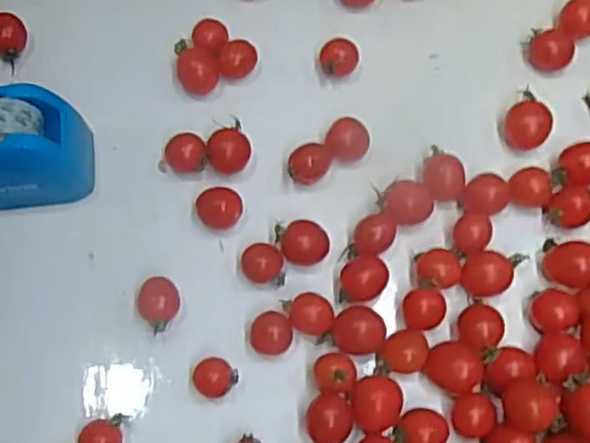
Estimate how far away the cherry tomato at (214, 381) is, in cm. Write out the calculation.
Endpoints: (190, 378), (238, 378)
Physical span ~ 3.0 cm
Span in pixels = 238 - 190 = 48 px
Focal length ~ 710 px
Depth = focal length * physical span / span in pixels = 710 * 3.0 / 48 = 44.4 cm
